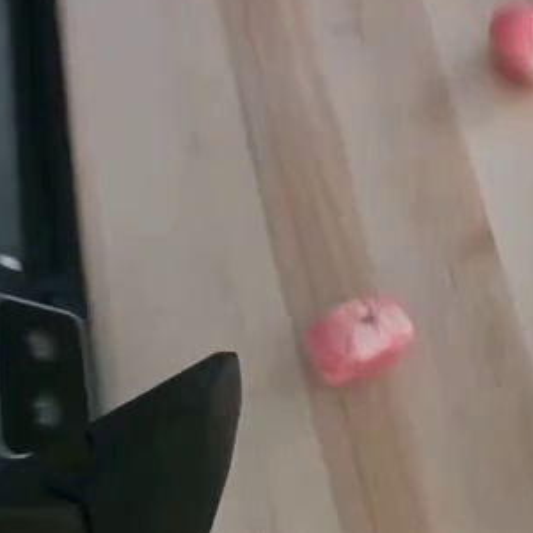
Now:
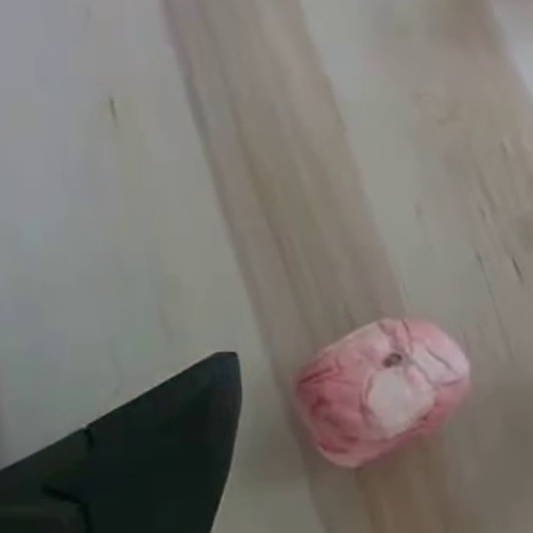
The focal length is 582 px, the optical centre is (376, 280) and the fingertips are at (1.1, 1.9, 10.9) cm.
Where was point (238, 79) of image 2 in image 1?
[282, 132]
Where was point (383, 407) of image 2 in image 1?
[359, 348]
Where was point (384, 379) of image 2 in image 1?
[361, 331]
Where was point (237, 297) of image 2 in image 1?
[270, 275]
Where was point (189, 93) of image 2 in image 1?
[247, 138]
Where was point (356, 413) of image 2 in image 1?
[342, 351]
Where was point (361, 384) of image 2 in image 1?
[346, 333]
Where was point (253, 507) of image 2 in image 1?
[269, 409]
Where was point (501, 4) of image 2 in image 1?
[461, 103]
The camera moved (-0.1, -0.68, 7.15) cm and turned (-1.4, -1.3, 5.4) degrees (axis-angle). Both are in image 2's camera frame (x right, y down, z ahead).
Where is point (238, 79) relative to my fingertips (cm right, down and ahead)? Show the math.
In image 1: (282, 132)
Lens distortion: small
Without the rotation = (282, 132) rotated by (1.4, 1.3, -5.4) degrees = (281, 126)
Shift in y = 126 - 79 = 47 px
Pixels from centre = 126 - 280 = -154 px
Depth = (focal length × move down - pixels from centre × move ahead) / shift = (582 × (-0.68) - (-154) × 7.15) / 47 = (-395.76 - (-1101.1)) / 47 = 705.34 / 47 = 15.0 cm
Right of the camera = (x - centre x) × depth / focal length = (238 - 376) × 15.0 / 582 = -3.6 cm
Down from the camera = (y - centre y) × depth / focal length = (79 - 280) × 15.0 / 582 = -5.2 cm
Offset = (right, down, depth) - fingertips = (-3.6, -5.2, 15.0) - (1.1, 1.9, 10.9) = (-4.7, -7.1, 4.1) cm
Between the fingers? no
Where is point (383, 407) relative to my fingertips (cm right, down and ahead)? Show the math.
In image 1: (359, 348)
Lens distortion: small
Without the rotation = (359, 348) rotated by (1.4, 1.3, -5.4) degrees = (378, 334)
Shift in y = 334 - 407 = -73 px
Pixels from centre = 334 - 280 = 54 px
Depth = (focal length × move down - pixels from centre × move ahead) / shift = (582 × (-0.68) - 54 × 7.15) / (-73) = (-395.76 - 386.1) / (-73) = -781.86 / (-73) = 10.7 cm
Right of the camera = (x - centre x) × depth / focal length = (383 - 376) × 10.7 / 582 = 0.1 cm
Down from the camera = (y - centre y) × depth / focal length = (407 - 280) × 10.7 / 582 = 2.3 cm
Offset = (right, down, depth) - fingertips = (0.1, 2.3, 10.7) - (1.1, 1.9, 10.9) = (-1.0, 0.4, -0.2) cm
Between the fingers? yes
